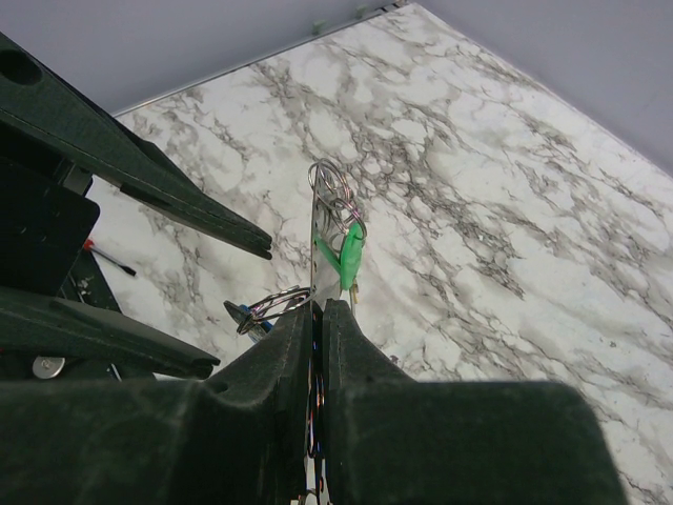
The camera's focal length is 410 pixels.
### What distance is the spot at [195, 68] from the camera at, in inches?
Around 27.0in.

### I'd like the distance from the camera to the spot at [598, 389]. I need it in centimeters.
42.4cm or so.

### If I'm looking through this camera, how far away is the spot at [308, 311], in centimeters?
12.8cm.

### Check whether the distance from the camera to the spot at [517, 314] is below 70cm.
yes

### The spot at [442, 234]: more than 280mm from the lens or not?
yes

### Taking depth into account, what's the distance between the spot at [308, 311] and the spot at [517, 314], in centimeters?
Roughly 40.1cm.

